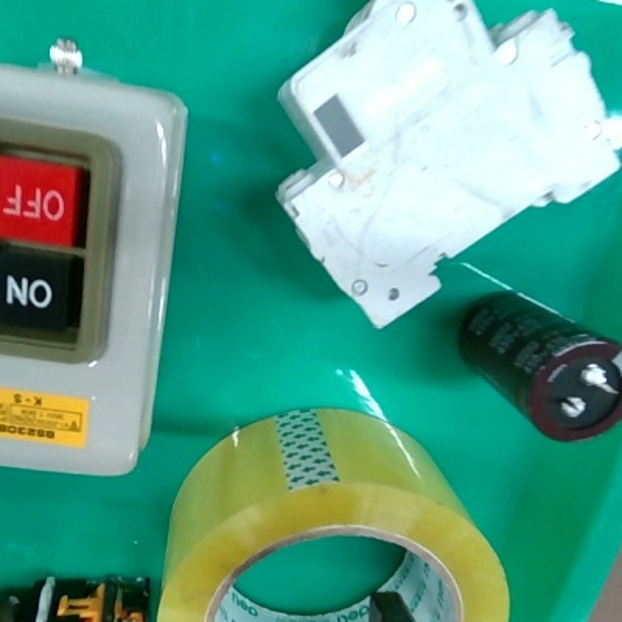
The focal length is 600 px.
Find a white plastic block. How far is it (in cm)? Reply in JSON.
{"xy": [447, 142], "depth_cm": 14.7}
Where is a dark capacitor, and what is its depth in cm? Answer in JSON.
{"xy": [551, 369], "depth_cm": 15.6}
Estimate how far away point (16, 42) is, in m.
0.166
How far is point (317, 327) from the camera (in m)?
0.201
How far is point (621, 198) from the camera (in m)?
0.187
